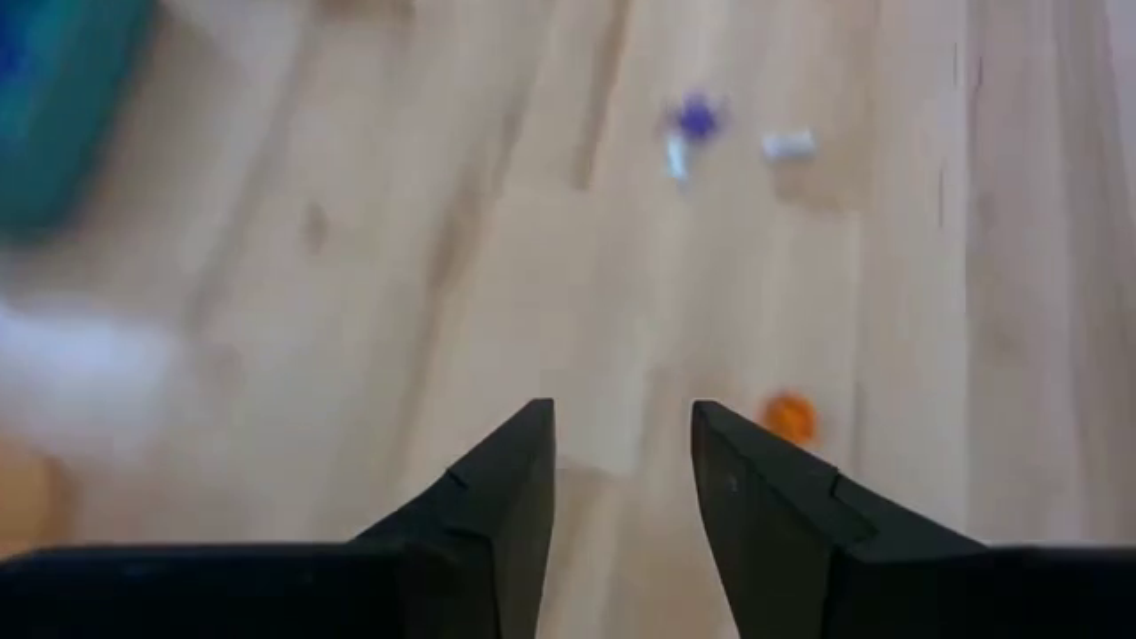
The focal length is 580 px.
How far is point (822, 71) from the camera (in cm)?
29.6
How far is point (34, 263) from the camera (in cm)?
28.1
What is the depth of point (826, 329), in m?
0.25
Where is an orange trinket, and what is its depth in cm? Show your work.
Position in the image: (790, 419)
Endpoints: (765, 403), (819, 430)
Size in pixels = √((819 − 765)² + (430 − 403)²) = 60 px
Actual size ≈ 2.4 cm
Distance from the camera = focal length × actual size ÷ size in pixels = 580 × 2.4 ÷ 60 = 23.2 cm
